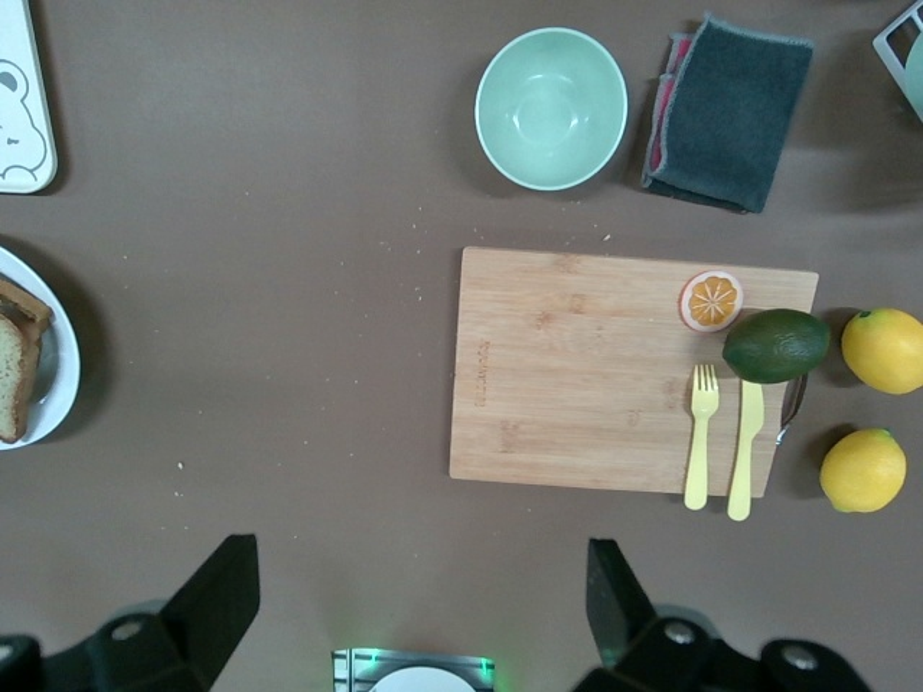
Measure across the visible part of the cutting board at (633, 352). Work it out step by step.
True size ≈ 23.5 cm
Edges: (624, 489), (640, 260)
Size in pixels = √((640 − 624)² + (489 − 260)²) = 230 px
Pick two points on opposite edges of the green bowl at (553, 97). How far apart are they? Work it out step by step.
True size ≈ 11.8 cm
Edges: (475, 108), (626, 108)
Size in pixels = 626 − 475 = 151 px
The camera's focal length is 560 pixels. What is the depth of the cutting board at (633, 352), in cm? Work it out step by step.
Depth = focal length × true size / size in pixels = 560 × 23.5 / 230 = 57.2 cm
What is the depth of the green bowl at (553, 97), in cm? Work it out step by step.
Depth = focal length × true size / size in pixels = 560 × 11.8 / 151 = 43.8 cm
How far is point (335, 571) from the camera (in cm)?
63.4
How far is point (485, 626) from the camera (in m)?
0.651
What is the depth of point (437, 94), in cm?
48.5
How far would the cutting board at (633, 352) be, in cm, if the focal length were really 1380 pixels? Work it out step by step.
Depth = focal length × true size / size in pixels = 1380 × 23.5 / 230 = 141.0 cm
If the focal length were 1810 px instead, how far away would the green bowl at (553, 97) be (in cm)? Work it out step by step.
Depth = focal length × true size / size in pixels = 1810 × 11.8 / 151 = 141.4 cm
